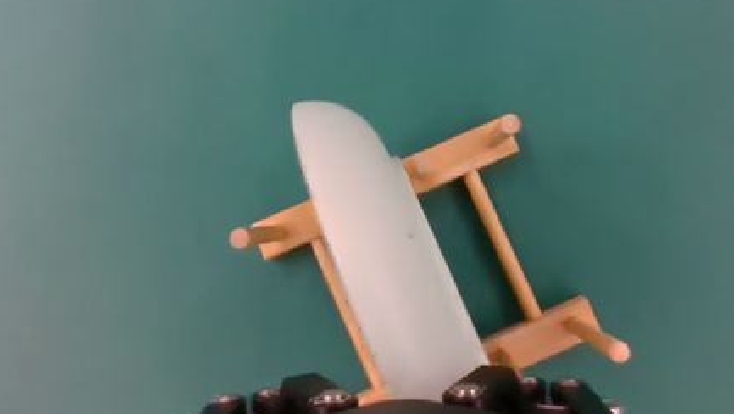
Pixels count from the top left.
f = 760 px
Prompt: Need depth of the spot at (326, 90) from the camera. Give it in millimetres.
Response: 450

Prompt: Roughly how far is the spot at (326, 90) from the spot at (587, 61) in the actual scene? Give it in millimetres.
Response: 154

Prompt: In this picture, how far from the camera is the spot at (587, 61)? Give it in millimetres.
Response: 439

Prompt: How far from the camera would you say the spot at (168, 280) is? Give it in millimetres.
Response: 455

Prompt: Length of the straight line joining the spot at (105, 297) and the spot at (168, 280)? Give it in millimetres.
Response: 38

Prompt: Depth reading at the spot at (104, 326)? Give it in millimetres.
Response: 458

Prompt: what depth is the spot at (341, 31) at
Give it in millimetres.
Response: 450

